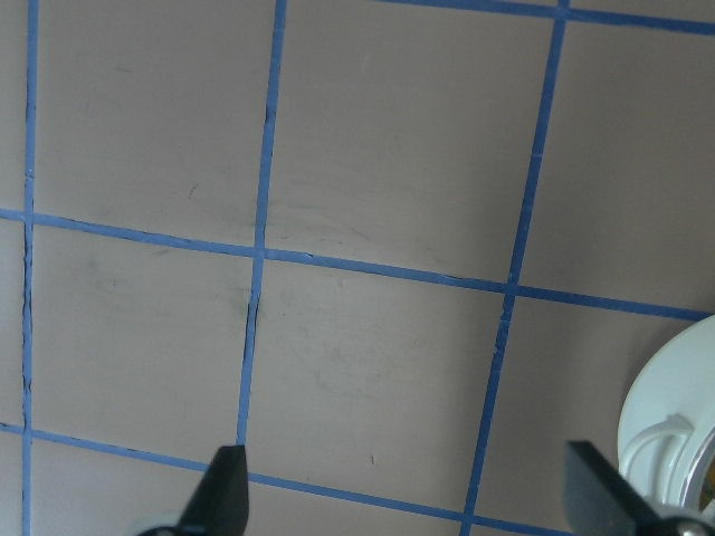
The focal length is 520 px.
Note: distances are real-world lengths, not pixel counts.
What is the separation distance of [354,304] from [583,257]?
0.698 feet

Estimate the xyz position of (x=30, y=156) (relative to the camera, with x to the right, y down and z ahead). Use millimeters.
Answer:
(-328, -109, 510)

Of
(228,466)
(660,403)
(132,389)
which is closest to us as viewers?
(228,466)

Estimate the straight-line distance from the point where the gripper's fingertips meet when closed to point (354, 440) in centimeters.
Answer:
37.8

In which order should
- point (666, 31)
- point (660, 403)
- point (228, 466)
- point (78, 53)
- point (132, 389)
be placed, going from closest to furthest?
point (228, 466) < point (660, 403) < point (666, 31) < point (78, 53) < point (132, 389)

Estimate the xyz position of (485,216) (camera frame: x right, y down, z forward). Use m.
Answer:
(0.111, -0.046, 0.467)

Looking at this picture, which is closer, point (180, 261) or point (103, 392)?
point (180, 261)

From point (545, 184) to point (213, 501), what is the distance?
16.21 inches

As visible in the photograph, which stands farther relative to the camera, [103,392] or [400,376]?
[103,392]

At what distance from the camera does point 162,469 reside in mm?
552

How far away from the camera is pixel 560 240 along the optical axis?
463 mm

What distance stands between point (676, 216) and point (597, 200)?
0.224ft

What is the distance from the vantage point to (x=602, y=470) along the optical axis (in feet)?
0.412

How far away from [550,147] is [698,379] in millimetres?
216

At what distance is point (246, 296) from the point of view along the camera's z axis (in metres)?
0.507

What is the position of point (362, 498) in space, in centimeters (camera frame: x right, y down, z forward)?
(0.0, 23.7, 52.9)

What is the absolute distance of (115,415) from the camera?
21.57 inches

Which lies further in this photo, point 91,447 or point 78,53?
point 91,447

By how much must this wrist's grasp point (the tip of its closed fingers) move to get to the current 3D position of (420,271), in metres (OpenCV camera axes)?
(0.043, -0.054, 0.322)

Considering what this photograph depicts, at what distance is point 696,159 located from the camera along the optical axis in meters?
0.437

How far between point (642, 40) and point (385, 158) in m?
0.233

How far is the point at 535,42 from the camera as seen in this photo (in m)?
0.437

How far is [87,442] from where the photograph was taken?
558 millimetres

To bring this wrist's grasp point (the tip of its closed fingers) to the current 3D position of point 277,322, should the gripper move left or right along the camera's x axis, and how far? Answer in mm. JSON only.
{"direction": "left", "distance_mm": 95}

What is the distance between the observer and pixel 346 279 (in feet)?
1.614

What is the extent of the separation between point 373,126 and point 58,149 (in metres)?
0.310

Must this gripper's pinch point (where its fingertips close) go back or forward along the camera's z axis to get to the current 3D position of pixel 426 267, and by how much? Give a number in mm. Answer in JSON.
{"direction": "forward", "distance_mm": 321}
